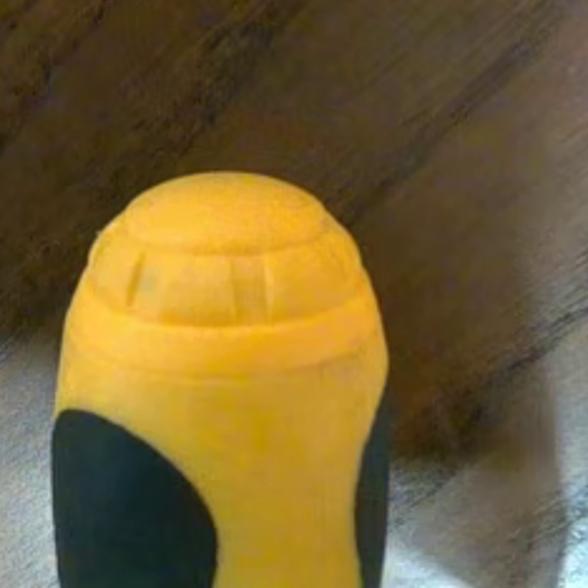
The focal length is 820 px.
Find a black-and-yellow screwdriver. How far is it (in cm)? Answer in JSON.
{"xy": [224, 360], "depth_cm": 5.6}
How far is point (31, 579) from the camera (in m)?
0.097
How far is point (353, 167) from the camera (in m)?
0.079
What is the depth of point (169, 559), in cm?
6.1
